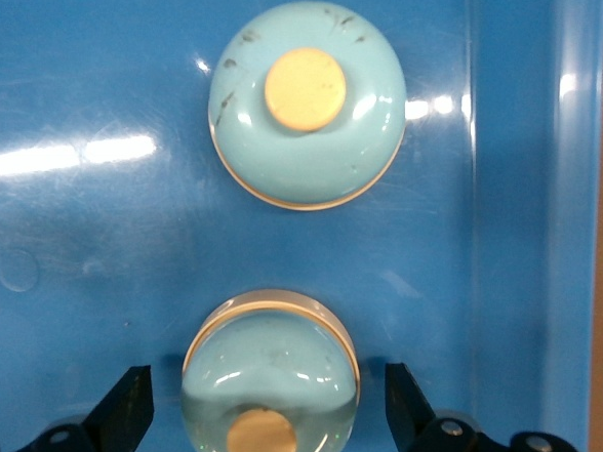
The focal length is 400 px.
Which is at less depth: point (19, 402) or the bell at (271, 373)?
The bell at (271, 373) is in front.
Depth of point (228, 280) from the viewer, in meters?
Roughly 0.147 m.
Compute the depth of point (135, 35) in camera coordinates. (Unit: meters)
The camera is 0.137 m from point (135, 35).
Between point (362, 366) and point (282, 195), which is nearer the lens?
That's point (282, 195).
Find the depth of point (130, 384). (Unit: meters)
That's 0.130 m.
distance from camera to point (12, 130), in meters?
Maybe 0.141 m.
